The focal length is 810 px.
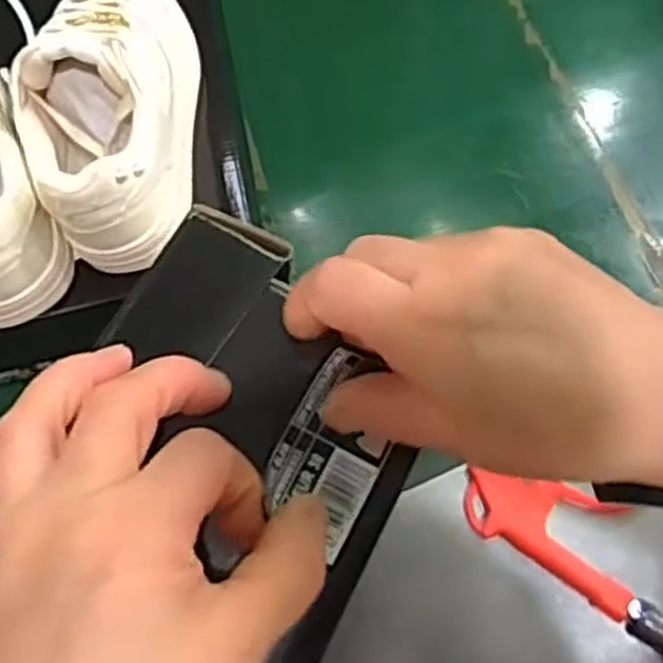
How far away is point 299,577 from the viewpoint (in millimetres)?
254

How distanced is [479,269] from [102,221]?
334mm

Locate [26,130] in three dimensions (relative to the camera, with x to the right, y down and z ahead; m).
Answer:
(-0.186, -0.127, 0.519)

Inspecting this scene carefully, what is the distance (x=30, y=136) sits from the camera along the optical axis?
20.45 inches

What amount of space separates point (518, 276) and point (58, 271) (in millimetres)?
395

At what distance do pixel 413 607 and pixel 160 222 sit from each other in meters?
0.67

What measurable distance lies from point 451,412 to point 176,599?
0.279ft

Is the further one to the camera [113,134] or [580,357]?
[113,134]

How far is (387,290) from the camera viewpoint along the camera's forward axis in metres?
0.24

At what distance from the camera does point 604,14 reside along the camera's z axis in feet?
2.50

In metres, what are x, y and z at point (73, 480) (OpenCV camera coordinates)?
(-0.068, 0.038, 0.248)

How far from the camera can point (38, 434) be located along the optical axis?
25.8 cm

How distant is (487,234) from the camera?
252 millimetres

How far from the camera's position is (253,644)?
0.793 ft

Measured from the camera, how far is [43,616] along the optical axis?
0.757 feet

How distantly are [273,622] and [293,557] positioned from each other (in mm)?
18

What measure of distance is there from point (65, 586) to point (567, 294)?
0.497ft

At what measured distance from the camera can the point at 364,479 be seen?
0.949ft

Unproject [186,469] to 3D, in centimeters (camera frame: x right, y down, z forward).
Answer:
(-4.0, 3.7, 25.5)
